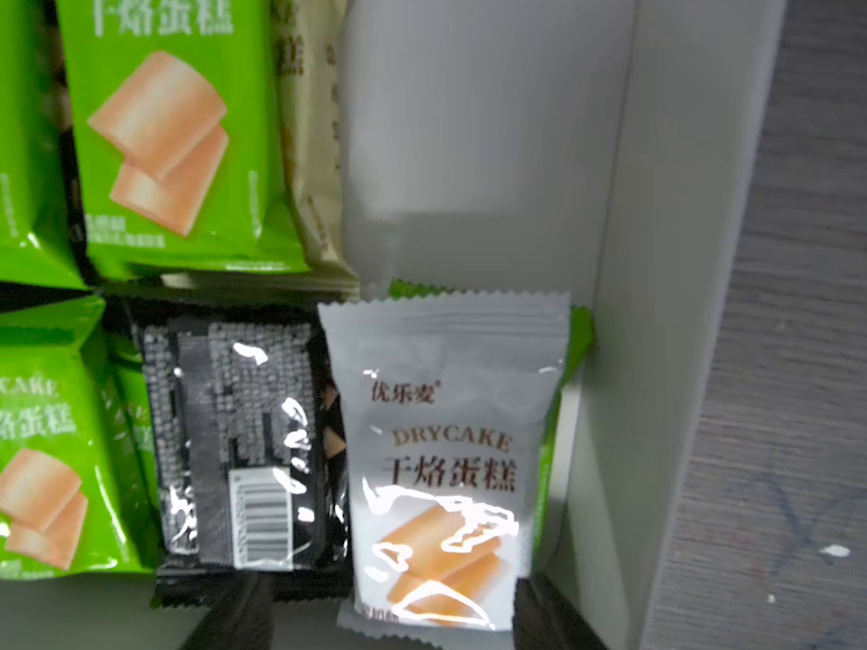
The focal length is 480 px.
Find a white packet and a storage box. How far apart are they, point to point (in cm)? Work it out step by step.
White packet: pixel (447, 368), depth: about 10.6 cm
Storage box: pixel (561, 36), depth: about 11.4 cm
Difference in the image plane: about 7.8 cm
Depth difference = 11.4 - 10.6 = 0.8 cm
Total distance = sqrt(difference in the image plane^2 + depth difference^2) = sqrt(7.8^2 + 0.8^2) = 7.8 cm
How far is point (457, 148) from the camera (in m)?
0.123
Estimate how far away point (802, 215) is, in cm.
12.0
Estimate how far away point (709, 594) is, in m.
0.152
